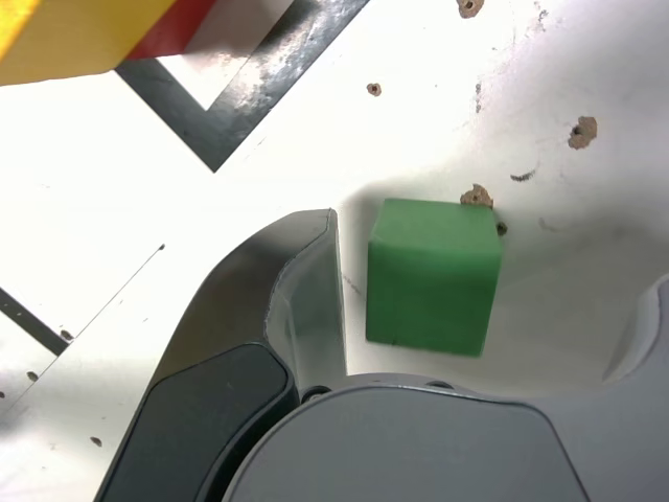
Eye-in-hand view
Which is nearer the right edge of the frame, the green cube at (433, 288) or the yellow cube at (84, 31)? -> the green cube
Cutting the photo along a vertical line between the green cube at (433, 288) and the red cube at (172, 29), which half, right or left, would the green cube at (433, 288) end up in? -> right
